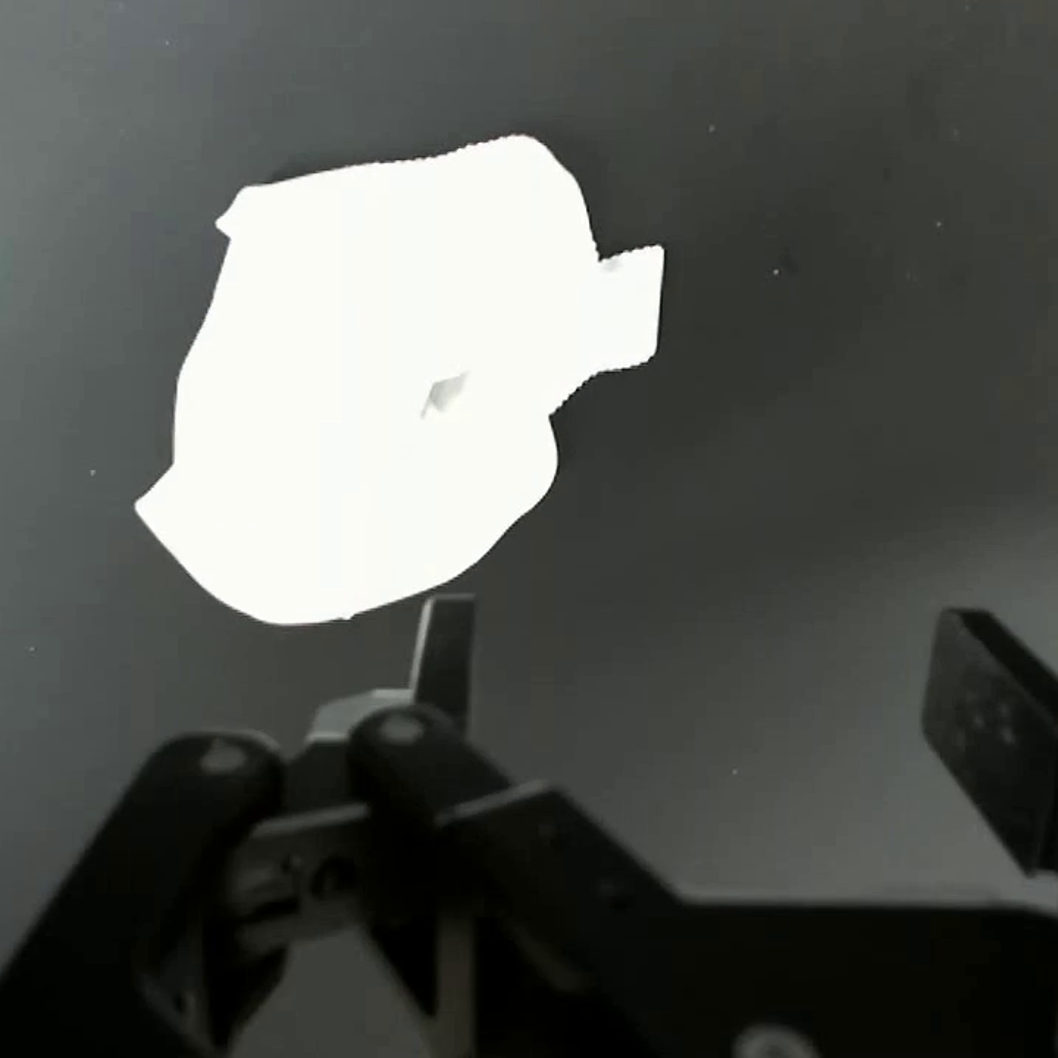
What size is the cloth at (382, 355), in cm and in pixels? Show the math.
Actual size ≈ 18.8 cm
Opposite edges: (202, 588), (544, 146)
Size in pixels = √((544 − 202)² + (588 − 146)²) = 559 px
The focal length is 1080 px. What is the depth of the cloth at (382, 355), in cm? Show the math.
Distance from the camera = focal length × actual size / size in pixels = 1080 × 18.8 / 559 = 36.3 cm
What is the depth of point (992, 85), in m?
0.354
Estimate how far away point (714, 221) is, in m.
0.357
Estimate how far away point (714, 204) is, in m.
0.355
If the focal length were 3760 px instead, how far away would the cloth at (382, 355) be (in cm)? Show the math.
Distance from the camera = focal length × actual size / size in pixels = 3760 × 18.8 / 559 = 126.5 cm
